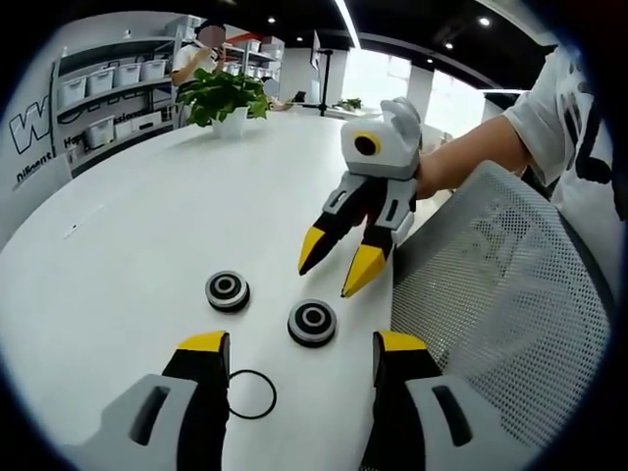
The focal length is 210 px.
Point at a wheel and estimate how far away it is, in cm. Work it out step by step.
Position in the image: (312, 322)
Edges: (287, 323), (337, 323)
Apparent span = 337 - 287 = 50 px
Actual span ≈ 4.3 cm
Depth = focal length × actual span / apparent span = 210 × 4.3 / 50 = 18.1 cm
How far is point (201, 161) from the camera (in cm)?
49.1
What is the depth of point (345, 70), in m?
3.85
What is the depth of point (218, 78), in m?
0.54
